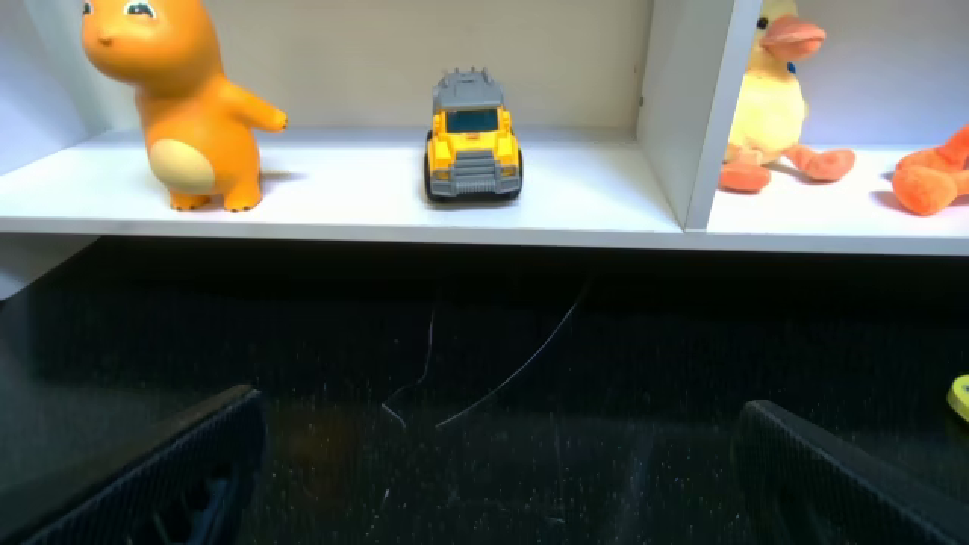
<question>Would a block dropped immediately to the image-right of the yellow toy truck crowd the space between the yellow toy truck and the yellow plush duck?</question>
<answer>yes</answer>
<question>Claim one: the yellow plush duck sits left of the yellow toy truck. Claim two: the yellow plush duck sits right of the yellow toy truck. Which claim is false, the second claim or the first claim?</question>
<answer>the first claim</answer>
